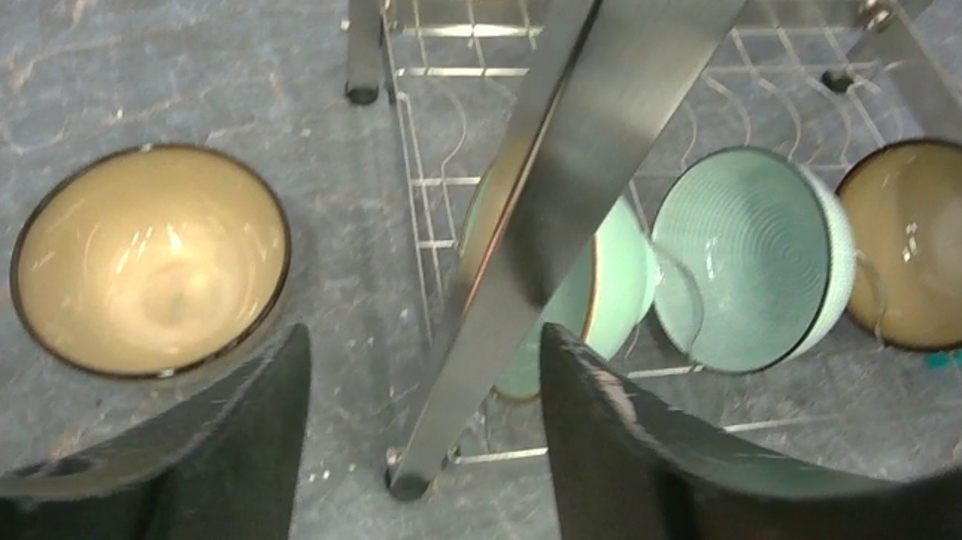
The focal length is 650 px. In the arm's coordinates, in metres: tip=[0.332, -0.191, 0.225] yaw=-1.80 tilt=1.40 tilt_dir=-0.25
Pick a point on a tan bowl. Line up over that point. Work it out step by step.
Tan bowl: pixel (151, 251)
Where the gripper would land: (384, 500)
Gap right in the image ≈ -0.135 m
Gap up in the image ≈ 0.126 m
Image right, in the arm's axes = (cos(yaw), sin(yaw)) = (cos(-1.80), sin(-1.80)) = (-0.227, -0.974)
Image up, in the arm's axes = (-sin(yaw), cos(yaw)) = (0.974, -0.227)
Move = gap right * image right + gap up * image up = -0.135 * (-0.227, -0.974) + 0.126 * (0.974, -0.227) = (0.153, 0.103) m
Target = tip + move = (0.332, -0.191) + (0.153, 0.103) = (0.485, -0.088) m
Distance to move = sqrt(0.153^2 + 0.103^2) = 0.184 m
Lined up to begin with (within 0.02 m)? 0.184 >= 0.02, so no
